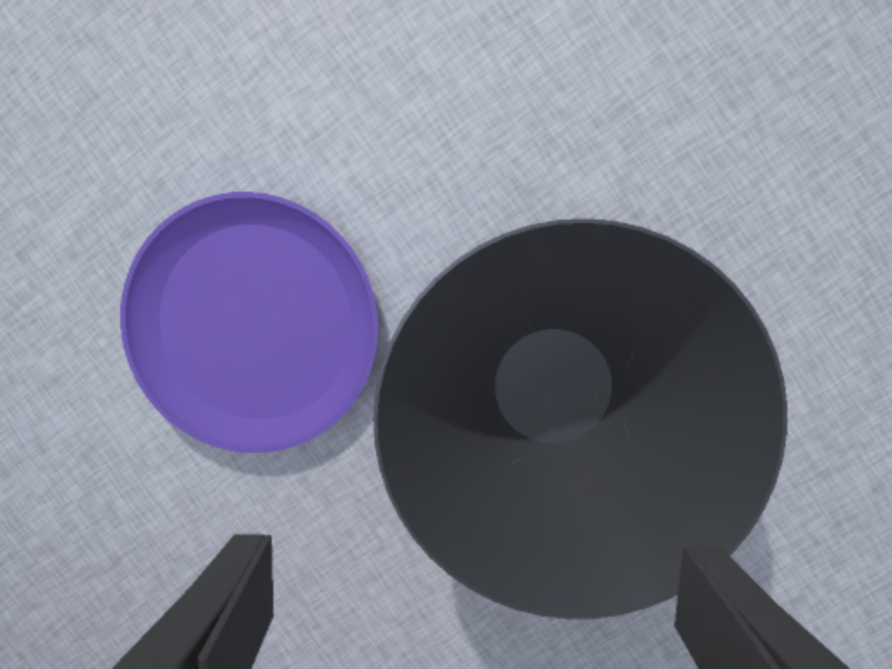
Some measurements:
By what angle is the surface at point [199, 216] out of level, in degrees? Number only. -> 41
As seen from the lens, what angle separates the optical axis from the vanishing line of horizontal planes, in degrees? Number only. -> 83
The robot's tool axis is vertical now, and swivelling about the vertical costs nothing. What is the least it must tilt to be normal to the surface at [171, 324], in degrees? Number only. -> 0
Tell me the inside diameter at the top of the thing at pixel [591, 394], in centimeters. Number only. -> 15.8
